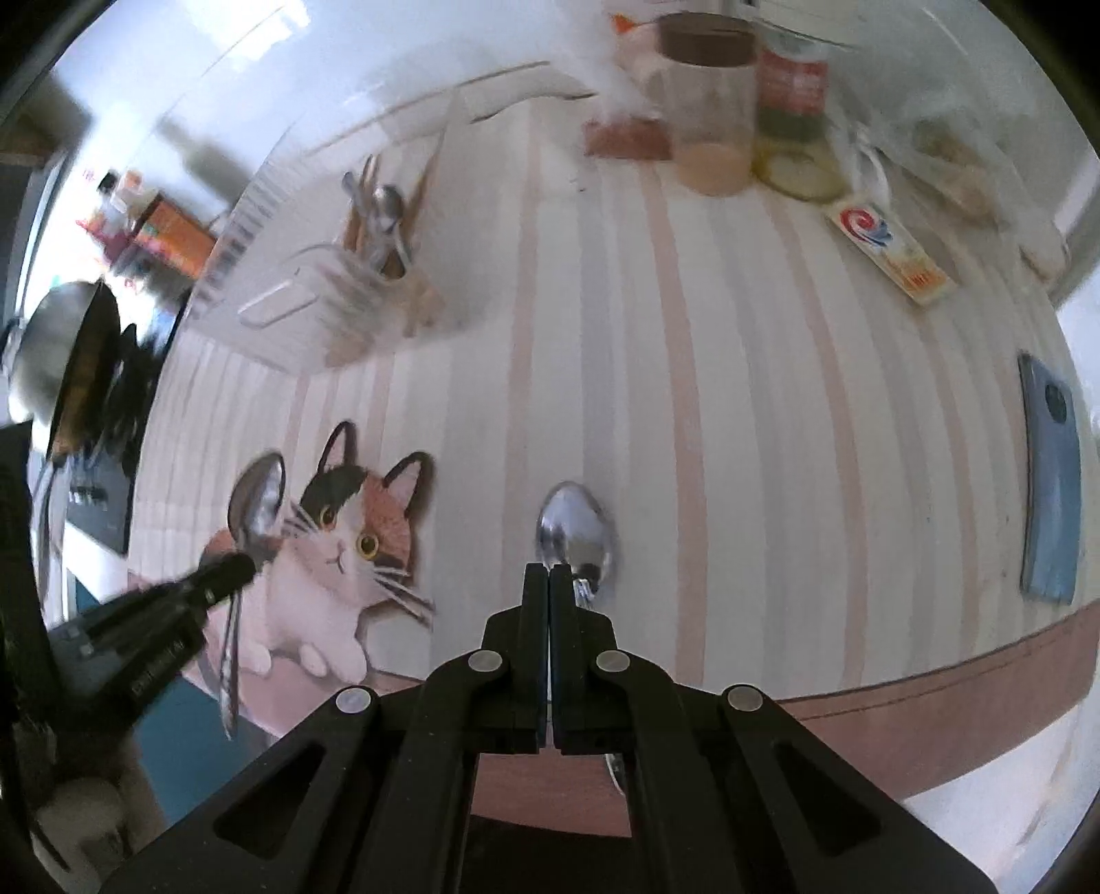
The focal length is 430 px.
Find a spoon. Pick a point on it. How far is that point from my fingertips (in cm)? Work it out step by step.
Where the fingertips would meet: pixel (552, 587), depth ≈ 12.9 cm
Spoon: pixel (575, 535), depth ≈ 19.5 cm
Ahead = object depth - fingertip depth = 19.5 - 12.9 = 6.6 cm
Right of the fingertips ≈ 1.1 cm
Down from the fingertips ≈ -0.6 cm
Straight-line distance = sqrt(ahead^2 + right^2 + down^2) = sqrt(6.6^2 + 1.1^2 + (-0.6)^2) = 6.7 cm
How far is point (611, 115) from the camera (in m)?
0.225
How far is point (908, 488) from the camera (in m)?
0.158
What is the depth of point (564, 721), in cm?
6.3
